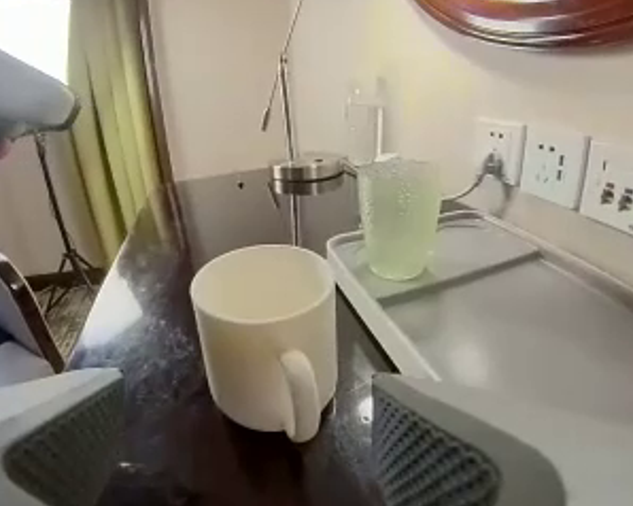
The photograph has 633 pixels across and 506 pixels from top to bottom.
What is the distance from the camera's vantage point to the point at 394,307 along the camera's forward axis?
0.929ft

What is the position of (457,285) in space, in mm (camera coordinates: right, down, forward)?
(135, 33, 304)

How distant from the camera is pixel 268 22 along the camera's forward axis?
111.2 cm

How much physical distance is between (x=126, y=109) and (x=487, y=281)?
54.98 inches

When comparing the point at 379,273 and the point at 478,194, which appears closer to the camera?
the point at 379,273

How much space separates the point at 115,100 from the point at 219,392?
55.04 inches

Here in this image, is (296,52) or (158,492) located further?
(296,52)

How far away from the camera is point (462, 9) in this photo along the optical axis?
39.9 centimetres

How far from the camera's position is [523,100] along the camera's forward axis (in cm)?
38.7

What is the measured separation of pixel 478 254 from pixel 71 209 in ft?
5.650

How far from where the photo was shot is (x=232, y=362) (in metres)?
0.160

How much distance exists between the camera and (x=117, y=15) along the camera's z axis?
915mm

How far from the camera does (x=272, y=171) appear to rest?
2.396 feet

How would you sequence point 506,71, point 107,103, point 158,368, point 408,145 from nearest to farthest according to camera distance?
point 158,368 → point 506,71 → point 408,145 → point 107,103

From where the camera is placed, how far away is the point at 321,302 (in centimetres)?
16.4

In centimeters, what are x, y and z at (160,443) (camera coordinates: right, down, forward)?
(-9.4, 12.5, 17.6)

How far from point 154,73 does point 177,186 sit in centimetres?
69.5

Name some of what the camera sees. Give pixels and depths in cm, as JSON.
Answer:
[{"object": "mug", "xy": [264, 332], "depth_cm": 15.0}]
